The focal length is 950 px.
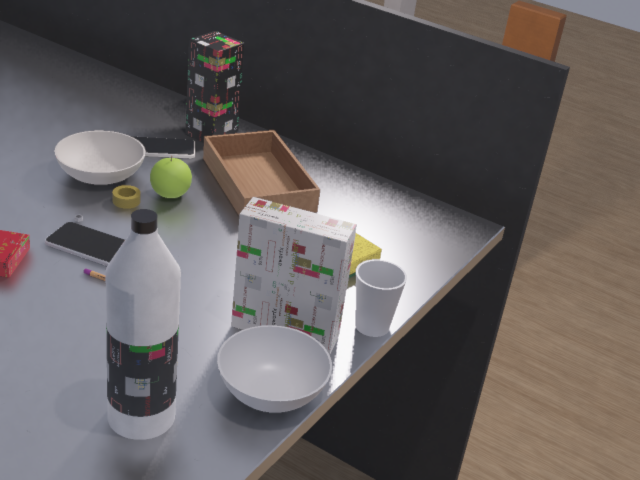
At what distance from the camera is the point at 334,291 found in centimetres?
133.8

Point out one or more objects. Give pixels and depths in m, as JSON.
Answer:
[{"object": "phone", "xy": [168, 147], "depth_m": 1.861}]

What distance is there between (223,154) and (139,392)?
77.9cm

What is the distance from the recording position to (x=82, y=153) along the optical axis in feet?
5.86

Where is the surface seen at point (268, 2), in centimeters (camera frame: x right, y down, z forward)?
(-10.7, -49.2, 196.7)

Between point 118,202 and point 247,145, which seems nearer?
point 118,202

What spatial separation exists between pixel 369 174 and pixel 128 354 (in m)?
0.85

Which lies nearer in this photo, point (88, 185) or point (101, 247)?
point (101, 247)

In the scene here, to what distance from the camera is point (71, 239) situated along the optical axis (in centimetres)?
156.0

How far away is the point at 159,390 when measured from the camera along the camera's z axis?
1182 mm

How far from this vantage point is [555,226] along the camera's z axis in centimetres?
354.2

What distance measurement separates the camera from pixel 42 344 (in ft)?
4.42

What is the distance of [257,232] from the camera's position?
1.33 m

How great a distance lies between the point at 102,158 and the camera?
1797 millimetres

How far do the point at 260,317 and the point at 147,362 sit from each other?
0.933 ft

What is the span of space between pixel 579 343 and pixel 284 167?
58.50 inches

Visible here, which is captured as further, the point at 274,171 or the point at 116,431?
the point at 274,171

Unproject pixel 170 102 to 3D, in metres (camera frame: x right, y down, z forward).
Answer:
(-0.323, -0.297, 2.050)
